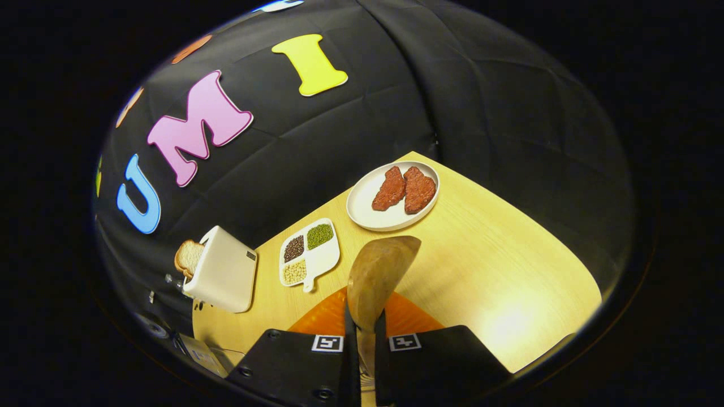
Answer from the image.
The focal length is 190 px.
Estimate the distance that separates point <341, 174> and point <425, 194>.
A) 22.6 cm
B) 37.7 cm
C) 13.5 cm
B
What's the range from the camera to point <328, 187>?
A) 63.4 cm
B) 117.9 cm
A
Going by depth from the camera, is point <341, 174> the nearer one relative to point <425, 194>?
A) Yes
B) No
B
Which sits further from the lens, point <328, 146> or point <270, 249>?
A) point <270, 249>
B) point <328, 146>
B
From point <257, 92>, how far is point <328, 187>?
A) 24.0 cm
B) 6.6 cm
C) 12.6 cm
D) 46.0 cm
D
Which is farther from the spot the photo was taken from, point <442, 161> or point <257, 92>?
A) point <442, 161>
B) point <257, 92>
A
